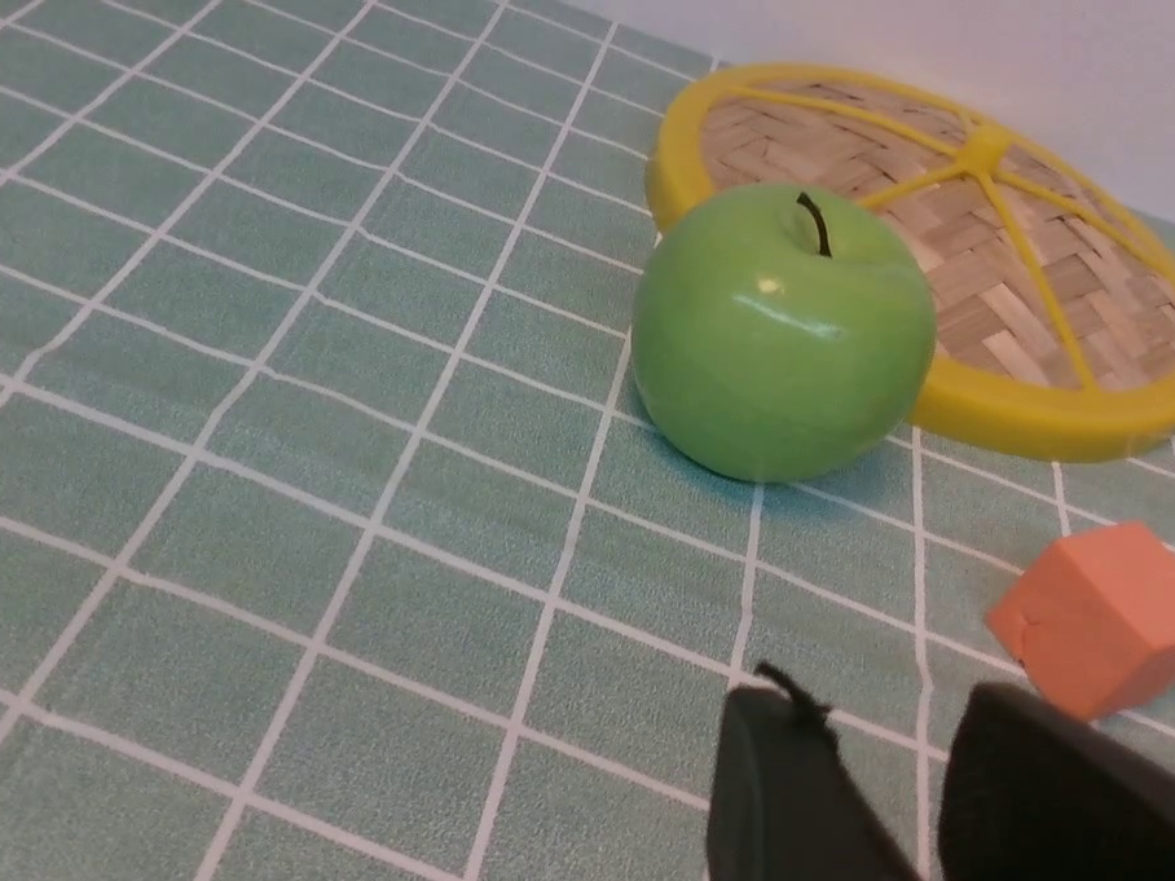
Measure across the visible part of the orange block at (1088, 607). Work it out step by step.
Actual size: about 4.6 cm
Edges: (1039, 558), (1169, 688)
Size in pixels = sqrt((1169 - 1039)^2 + (688 - 558)^2) = 184 px
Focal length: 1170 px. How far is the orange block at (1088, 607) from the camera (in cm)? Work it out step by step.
Depth = focal length * actual size / size in pixels = 1170 * 4.6 / 184 = 29.2 cm
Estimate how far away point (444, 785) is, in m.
0.241
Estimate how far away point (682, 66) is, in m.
0.514
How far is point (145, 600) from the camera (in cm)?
25.3
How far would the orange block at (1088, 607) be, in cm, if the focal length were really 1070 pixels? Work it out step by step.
Depth = focal length * actual size / size in pixels = 1070 * 4.6 / 184 = 26.8 cm
